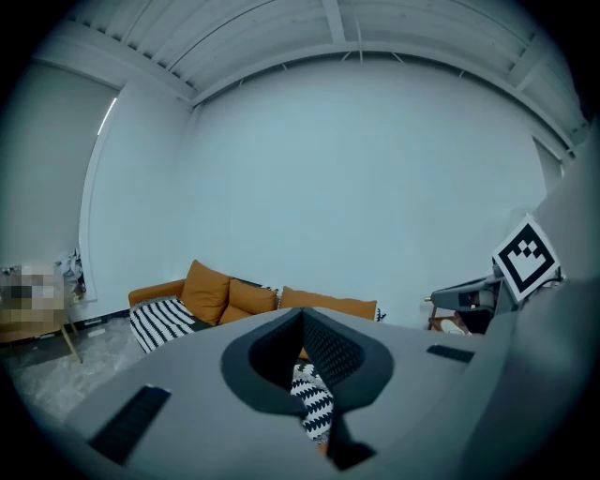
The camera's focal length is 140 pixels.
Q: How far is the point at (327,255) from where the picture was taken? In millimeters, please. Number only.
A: 821
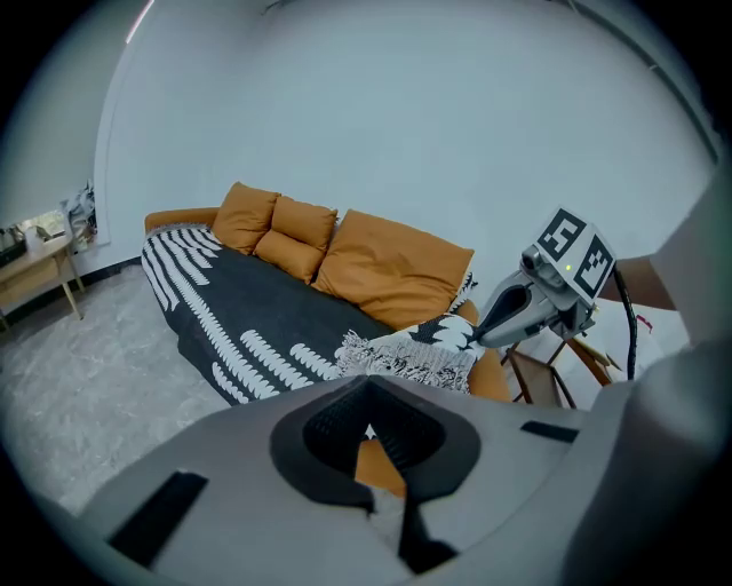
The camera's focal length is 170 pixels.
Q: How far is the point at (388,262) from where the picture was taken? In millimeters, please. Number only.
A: 586
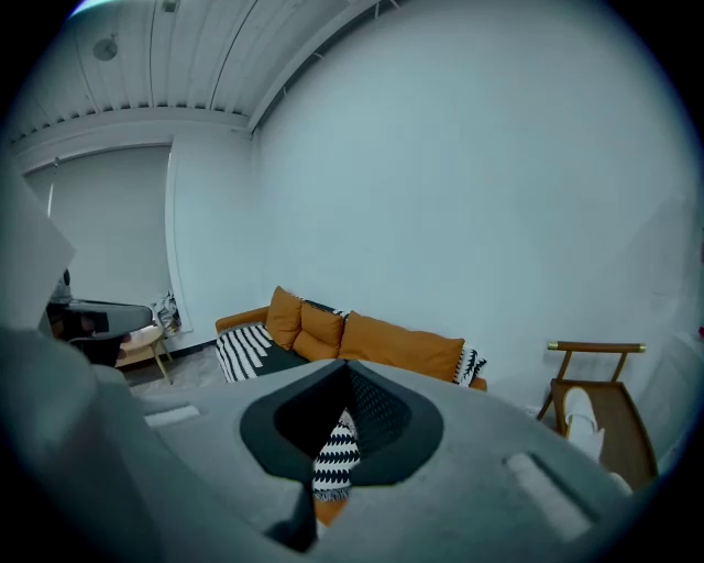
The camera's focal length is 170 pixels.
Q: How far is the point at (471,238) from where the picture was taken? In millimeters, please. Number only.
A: 486
